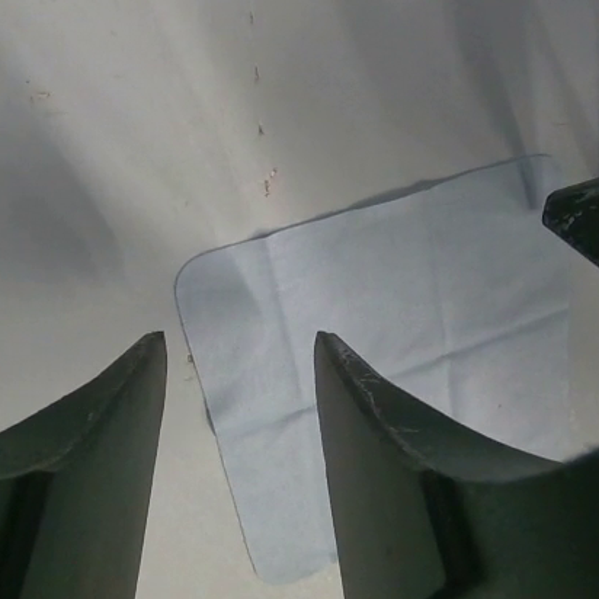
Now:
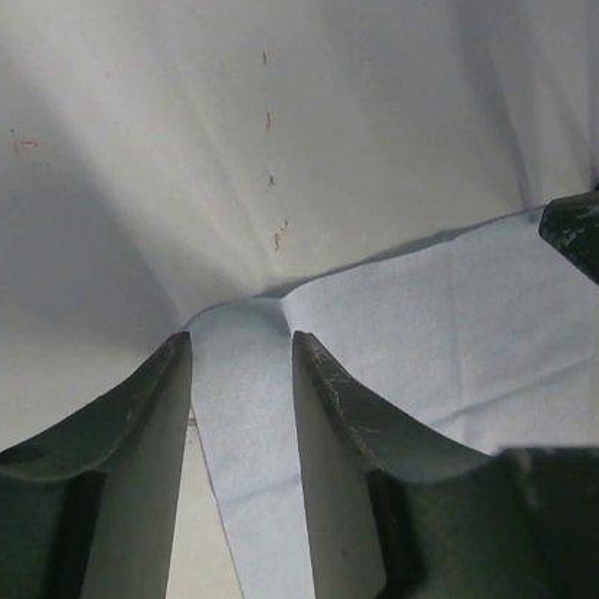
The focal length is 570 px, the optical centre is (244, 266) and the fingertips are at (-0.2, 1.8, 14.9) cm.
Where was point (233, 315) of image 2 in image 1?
[225, 259]
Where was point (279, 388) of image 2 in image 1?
[269, 329]
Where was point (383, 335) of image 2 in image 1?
[367, 279]
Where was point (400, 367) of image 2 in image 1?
[385, 311]
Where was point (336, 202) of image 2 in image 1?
[321, 152]
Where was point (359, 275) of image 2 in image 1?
[344, 221]
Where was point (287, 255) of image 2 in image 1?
[276, 200]
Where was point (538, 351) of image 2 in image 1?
[517, 299]
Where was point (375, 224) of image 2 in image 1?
[359, 173]
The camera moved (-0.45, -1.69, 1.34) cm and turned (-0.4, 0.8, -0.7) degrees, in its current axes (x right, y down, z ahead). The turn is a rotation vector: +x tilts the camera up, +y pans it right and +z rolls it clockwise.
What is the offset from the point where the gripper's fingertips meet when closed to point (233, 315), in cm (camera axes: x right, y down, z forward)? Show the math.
Same point in image 1: (225, 259)
Lens distortion: small
With the camera's turn undone = (225, 259) rotated by (0.4, -0.8, 0.7) degrees = (217, 255)
Parallax in y = 255 - 315 = -60 px
Pixels from centre = 255 - 266 = -11 px
Depth = (focal length · move down - pixels from centre · move ahead) / parallax = (570 · (-1.69) - (-11) · 1.34) / (-60) = (-963.3 - (-14.74)) / (-60) = -948.56 / (-60) = 15.8 cm
Right of the camera = (x - centre x) · depth / focal length = (233 - 244) · 15.8 / 570 = -0.3 cm
Down from the camera = (y - centre y) · depth / focal length = (315 - 266) · 15.8 / 570 = 1.4 cm
Offset = (right, down, depth) - fingertips = (-0.3, 1.4, 15.8) - (-0.2, 1.8, 14.9) = (-0.1, -0.4, 0.9) cm
Between the fingers? maybe
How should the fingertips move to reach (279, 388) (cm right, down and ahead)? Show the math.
Same point in image 1: (269, 329)
Lens distortion: small
With the camera's turn undone = (269, 329) rotated by (0.4, -0.8, 0.7) degrees = (260, 325)
Parallax in y = 325 - 388 = -63 px
Pixels from centre = 325 - 266 = 59 px
Depth = (focal length · move down - pixels from centre · move ahead) / parallax = (570 · (-1.69) - 59 · 1.34) / (-63) = (-963.3 - 79.06) / (-63) = -1042.36 / (-63) = 16.5 cm
Right of the camera = (x - centre x) · depth / focal length = (279 - 244) · 16.5 / 570 = 1.0 cm
Down from the camera = (y - centre y) · depth / focal length = (388 - 266) · 16.5 / 570 = 3.5 cm
Offset = (right, down, depth) - fingertips = (1.0, 3.5, 16.5) - (-0.2, 1.8, 14.9) = (1.2, 1.7, 1.6) cm
Between the fingers? no
